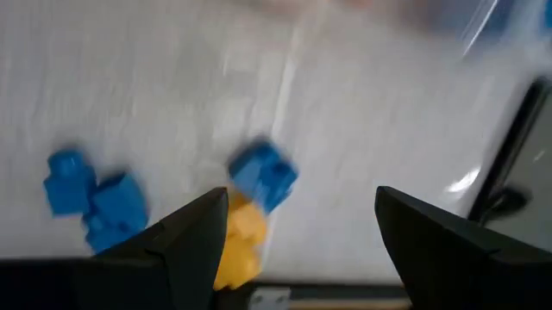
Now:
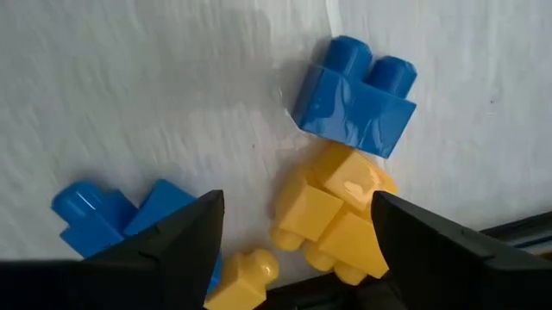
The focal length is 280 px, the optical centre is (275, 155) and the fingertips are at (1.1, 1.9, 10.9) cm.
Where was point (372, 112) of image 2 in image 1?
[271, 186]
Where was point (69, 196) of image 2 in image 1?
[65, 159]
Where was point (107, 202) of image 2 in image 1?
[84, 172]
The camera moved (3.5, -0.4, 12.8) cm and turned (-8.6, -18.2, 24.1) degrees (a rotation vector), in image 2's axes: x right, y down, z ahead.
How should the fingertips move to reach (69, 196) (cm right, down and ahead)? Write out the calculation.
Same point in image 1: (65, 159)
Lens distortion: small
Corrected for the turn = (65, 159) rotated by (8.6, 18.2, -24.1) degrees = (188, 176)
Shift in x = 188 - 69 = 119 px
Pixels from centre = 188 - 275 = -87 px
Depth = (focal length * move right - pixels from centre * move ahead) / shift = (280 * 3.5 - (-87) * 12.8) / 119 = (980 - (-1113.6)) / 119 = 2093.6 / 119 = 17.6 cm
Right of the camera: about -13.1 cm
Down from the camera: about 2.6 cm
From the fingertips = (right, down, depth) - fingertips = (-13.1, 2.6, 17.6) - (1.1, 1.9, 10.9) = (-14.2, 0.7, 6.7) cm
Between the fingers? no
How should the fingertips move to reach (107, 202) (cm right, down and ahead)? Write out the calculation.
Same point in image 1: (84, 172)
Lens distortion: small
Corrected for the turn = (84, 172) rotated by (8.6, 18.2, -24.1) degrees = (205, 180)
Shift in x = 205 - 107 = 98 px
Pixels from centre = 205 - 275 = -70 px
Depth = (focal length * move right - pixels from centre * move ahead) / shift = (280 * 3.5 - (-70) * 12.8) / 98 = (980 - (-896)) / 98 = 1876 / 98 = 19.1 cm
Right of the camera = (x - centre x) * depth / focal length = (107 - 275) * 19.1 / 280 = -11.5 cm
Down from the camera = (y - centre y) * depth / focal length = (202 - 155) * 19.1 / 280 = 3.2 cm
From the fingertips = (right, down, depth) - fingertips = (-11.5, 3.2, 19.1) - (1.1, 1.9, 10.9) = (-12.6, 1.3, 8.2) cm
Between the fingers? no
